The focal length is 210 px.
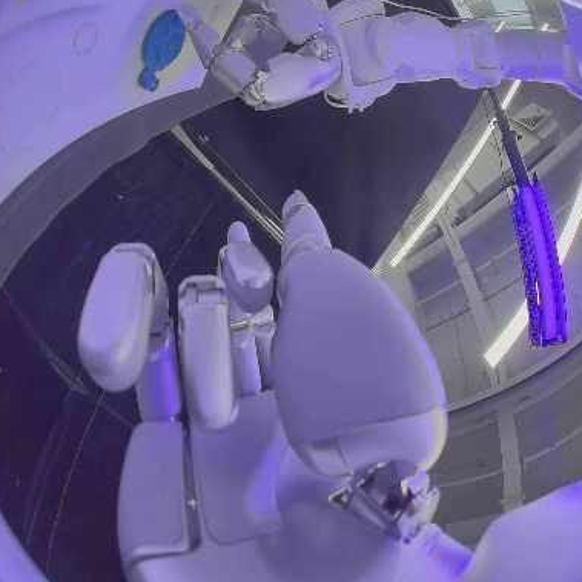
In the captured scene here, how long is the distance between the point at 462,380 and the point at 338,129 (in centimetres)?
237.3

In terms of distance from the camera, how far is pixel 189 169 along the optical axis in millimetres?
795

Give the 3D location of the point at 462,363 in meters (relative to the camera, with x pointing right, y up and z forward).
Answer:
(1.918, -0.704, 1.816)

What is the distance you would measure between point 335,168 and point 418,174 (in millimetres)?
471

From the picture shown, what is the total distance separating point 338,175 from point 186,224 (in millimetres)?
757

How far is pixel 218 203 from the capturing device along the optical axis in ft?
2.901

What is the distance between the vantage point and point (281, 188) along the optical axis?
1050mm

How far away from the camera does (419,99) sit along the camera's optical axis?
28.06 inches

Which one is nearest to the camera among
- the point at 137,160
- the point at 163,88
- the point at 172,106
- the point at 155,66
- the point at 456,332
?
the point at 155,66

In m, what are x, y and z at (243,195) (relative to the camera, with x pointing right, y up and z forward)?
(-0.252, 0.395, 1.020)

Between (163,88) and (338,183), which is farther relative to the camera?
(338,183)

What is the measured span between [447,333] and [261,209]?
2438 mm

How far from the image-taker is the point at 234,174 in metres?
1.018

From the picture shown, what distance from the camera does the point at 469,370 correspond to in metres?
1.713

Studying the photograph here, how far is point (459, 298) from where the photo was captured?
2.046 meters

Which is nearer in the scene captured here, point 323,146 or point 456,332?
point 323,146

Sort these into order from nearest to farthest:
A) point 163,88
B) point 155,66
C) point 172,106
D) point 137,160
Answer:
point 155,66 → point 163,88 → point 172,106 → point 137,160

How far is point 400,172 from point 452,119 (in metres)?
0.401

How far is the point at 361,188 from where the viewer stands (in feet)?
3.299

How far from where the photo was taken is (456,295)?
2.088 m

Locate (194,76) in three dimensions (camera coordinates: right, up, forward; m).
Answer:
(-0.166, 0.282, 0.248)

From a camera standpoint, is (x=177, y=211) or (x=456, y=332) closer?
(x=177, y=211)

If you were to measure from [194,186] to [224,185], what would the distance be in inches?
6.17
